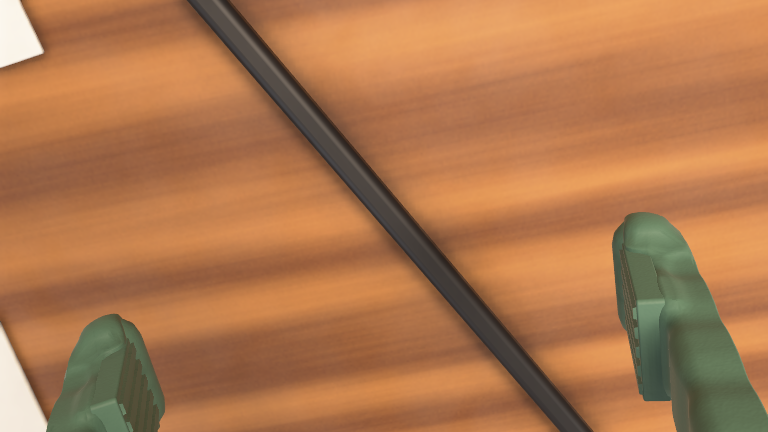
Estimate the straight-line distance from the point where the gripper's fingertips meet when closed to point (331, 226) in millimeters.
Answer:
111

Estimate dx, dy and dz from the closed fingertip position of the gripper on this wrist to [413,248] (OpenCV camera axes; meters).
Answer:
(0.014, -0.013, 0.098)

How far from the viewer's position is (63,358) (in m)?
0.30

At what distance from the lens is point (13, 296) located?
0.948ft

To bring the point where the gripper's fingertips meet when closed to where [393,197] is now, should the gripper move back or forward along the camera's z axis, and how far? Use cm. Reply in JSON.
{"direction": "forward", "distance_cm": 9.4}

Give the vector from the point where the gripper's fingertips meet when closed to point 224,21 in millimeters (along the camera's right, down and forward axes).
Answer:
(-59, -100, 66)

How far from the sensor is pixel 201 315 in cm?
29.4

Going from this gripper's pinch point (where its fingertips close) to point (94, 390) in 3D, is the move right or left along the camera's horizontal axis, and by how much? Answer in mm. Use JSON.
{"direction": "left", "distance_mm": 63}

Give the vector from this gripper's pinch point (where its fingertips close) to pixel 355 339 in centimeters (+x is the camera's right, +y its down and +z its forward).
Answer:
(-1.2, 3.1, 12.5)

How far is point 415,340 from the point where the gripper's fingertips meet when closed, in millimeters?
131

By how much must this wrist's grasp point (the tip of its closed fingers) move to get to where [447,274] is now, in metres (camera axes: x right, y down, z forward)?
(0.028, -0.002, 0.103)

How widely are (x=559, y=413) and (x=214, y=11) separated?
0.23m

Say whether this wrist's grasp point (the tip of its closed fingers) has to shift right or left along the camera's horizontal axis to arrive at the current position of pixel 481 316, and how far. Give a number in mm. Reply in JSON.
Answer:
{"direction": "right", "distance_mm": 44}

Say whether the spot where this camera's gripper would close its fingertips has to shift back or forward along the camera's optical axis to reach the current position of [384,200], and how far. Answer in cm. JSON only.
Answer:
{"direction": "forward", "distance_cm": 9.1}

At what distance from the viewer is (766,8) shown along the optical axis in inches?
10.06

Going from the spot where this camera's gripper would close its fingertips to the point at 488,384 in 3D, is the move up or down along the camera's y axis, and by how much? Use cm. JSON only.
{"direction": "down", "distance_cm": 5.4}

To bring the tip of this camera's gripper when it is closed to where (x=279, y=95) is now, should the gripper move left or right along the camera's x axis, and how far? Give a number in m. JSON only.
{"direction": "left", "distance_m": 0.040}

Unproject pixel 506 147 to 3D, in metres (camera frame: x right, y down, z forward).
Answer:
(0.052, -0.029, 0.272)
